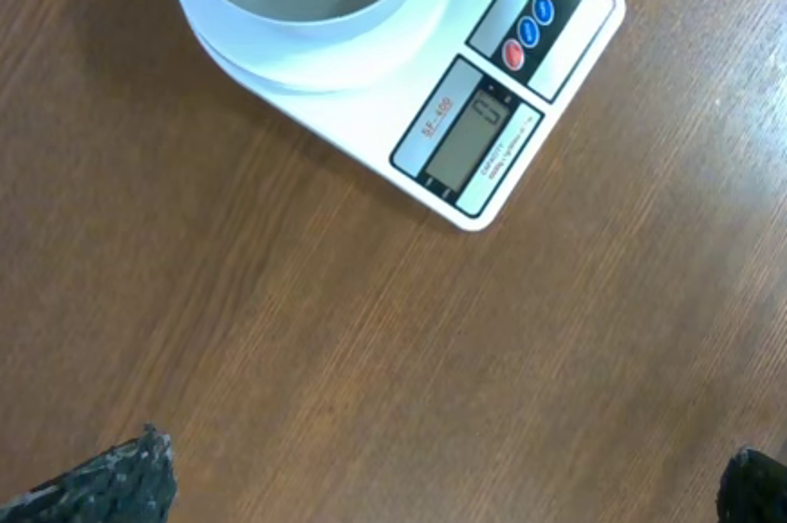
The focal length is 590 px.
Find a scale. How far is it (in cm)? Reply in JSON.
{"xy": [432, 91], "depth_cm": 30.3}
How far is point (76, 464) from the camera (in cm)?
31.4
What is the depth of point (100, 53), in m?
0.323
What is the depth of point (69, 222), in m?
0.319
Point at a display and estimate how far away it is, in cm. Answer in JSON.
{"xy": [473, 134], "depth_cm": 30.6}
